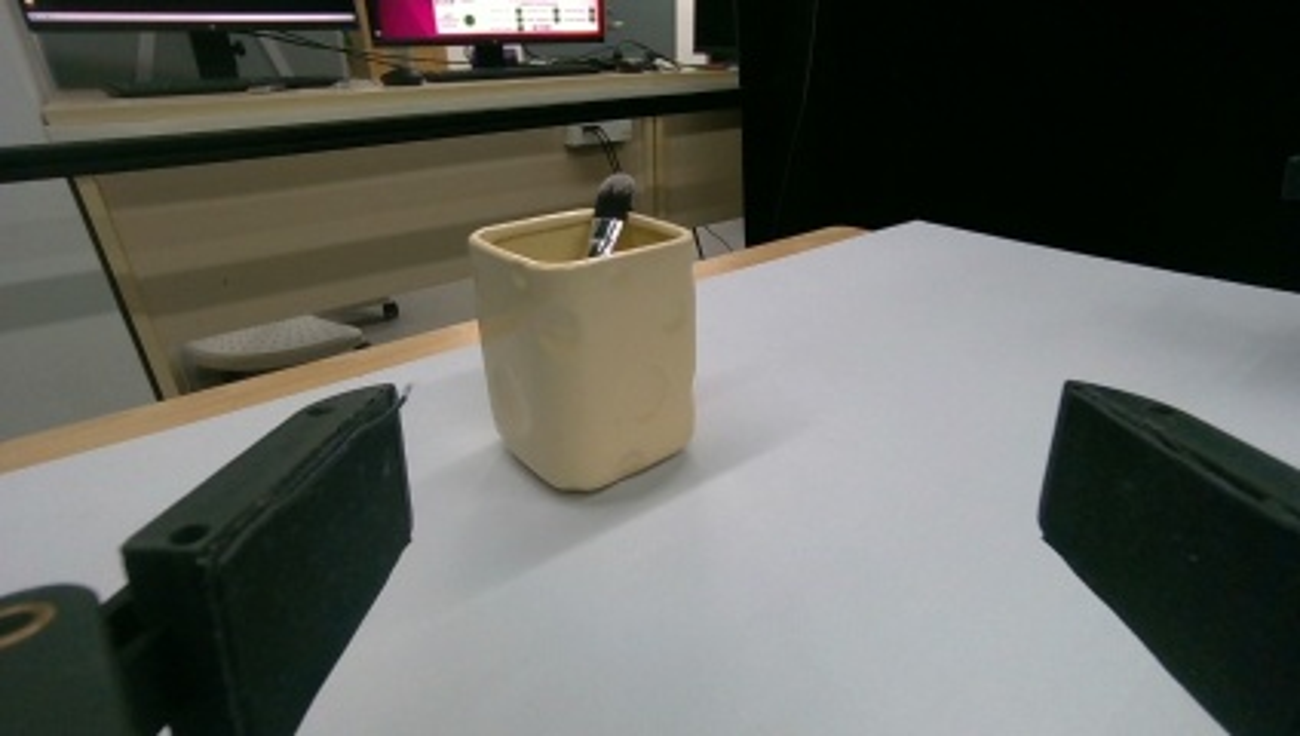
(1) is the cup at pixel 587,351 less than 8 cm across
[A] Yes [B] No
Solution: B
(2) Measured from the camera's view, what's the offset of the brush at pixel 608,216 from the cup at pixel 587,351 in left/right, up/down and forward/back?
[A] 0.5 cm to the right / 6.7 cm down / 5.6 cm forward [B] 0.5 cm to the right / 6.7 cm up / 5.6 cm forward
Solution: B
